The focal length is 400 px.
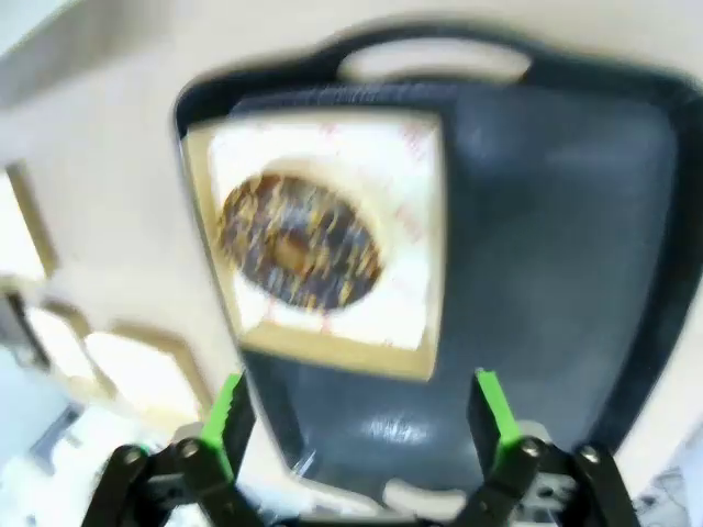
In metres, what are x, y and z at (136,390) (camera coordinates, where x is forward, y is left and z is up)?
(0.460, 0.285, -0.155)

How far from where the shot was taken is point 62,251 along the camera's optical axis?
1.175ft

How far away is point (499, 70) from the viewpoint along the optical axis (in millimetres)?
157

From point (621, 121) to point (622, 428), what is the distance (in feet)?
0.656

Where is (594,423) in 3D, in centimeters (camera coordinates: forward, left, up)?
(24.6, -18.2, -11.3)

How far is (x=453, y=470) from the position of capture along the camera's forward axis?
32.3 cm

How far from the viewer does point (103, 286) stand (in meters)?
0.358

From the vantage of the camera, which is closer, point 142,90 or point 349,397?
point 142,90

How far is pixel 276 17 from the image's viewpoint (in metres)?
0.177

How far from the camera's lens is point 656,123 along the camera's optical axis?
14.3 cm

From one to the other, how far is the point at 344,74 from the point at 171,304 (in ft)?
0.827

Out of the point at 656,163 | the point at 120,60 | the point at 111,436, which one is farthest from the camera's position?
the point at 111,436

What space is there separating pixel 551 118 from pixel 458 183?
2.31 inches

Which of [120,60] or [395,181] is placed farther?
[120,60]

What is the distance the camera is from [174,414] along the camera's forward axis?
1.477 ft

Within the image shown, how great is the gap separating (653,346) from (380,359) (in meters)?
0.169

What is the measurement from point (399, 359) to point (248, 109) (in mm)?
169

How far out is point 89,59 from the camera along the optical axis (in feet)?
0.727

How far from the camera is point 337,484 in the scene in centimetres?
37.3

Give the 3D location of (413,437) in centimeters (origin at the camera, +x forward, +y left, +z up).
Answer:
(31.3, -5.2, -13.8)

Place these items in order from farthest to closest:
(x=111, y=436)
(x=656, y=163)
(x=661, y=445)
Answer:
(x=111, y=436) → (x=661, y=445) → (x=656, y=163)

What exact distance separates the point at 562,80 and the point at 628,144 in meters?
0.047
